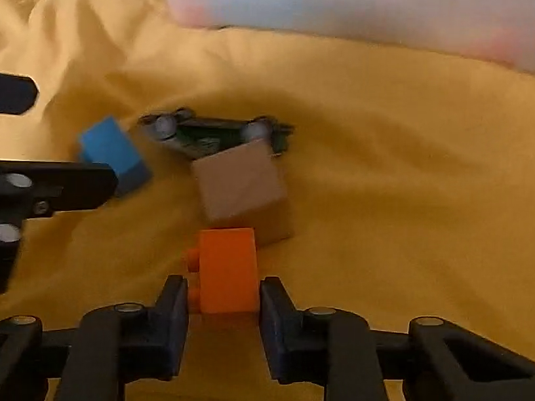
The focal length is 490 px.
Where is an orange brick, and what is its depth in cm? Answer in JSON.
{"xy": [225, 268], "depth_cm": 13.6}
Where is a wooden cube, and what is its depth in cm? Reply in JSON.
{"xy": [242, 186], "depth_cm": 17.7}
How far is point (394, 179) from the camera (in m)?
0.193
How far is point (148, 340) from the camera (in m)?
0.091
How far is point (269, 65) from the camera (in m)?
0.246
